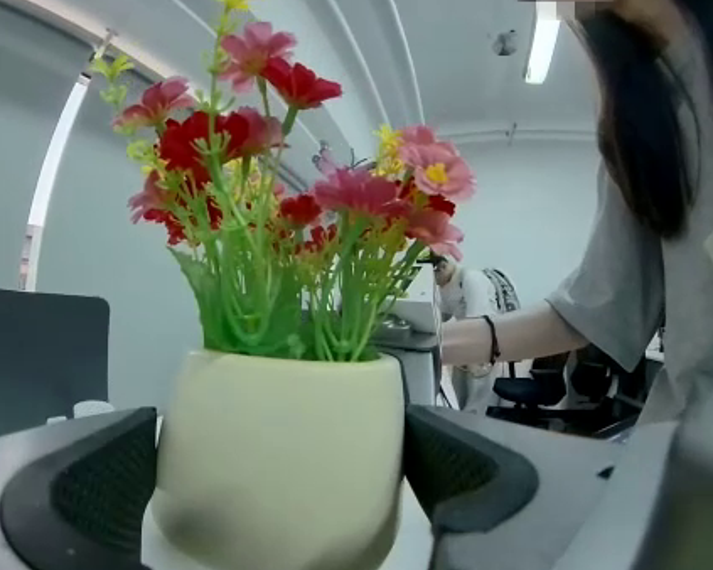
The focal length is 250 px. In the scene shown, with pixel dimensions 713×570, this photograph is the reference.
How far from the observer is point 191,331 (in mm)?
744

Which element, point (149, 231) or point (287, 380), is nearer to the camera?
point (287, 380)

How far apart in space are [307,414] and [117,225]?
0.782 meters

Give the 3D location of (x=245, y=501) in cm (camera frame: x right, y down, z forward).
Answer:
(-2.7, 6.0, 5.2)

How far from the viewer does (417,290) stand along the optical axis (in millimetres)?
200

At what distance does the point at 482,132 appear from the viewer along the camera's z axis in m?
2.310

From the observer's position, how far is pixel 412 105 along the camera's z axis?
1.147 meters

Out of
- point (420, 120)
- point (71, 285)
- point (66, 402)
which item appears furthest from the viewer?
point (420, 120)

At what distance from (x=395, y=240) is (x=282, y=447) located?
7.4 centimetres

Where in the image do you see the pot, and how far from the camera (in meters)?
[280,461], 0.057 meters

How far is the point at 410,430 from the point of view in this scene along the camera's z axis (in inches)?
3.37

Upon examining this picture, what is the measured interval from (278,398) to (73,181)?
78.3 centimetres

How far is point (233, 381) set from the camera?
0.198 ft

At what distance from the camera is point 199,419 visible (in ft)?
0.190

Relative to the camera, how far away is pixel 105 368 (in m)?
0.269

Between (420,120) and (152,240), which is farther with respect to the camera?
(420,120)

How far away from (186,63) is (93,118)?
372mm

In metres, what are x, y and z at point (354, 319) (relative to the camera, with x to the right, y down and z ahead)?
(0.000, 0.012, 0.089)

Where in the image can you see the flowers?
(289, 206)
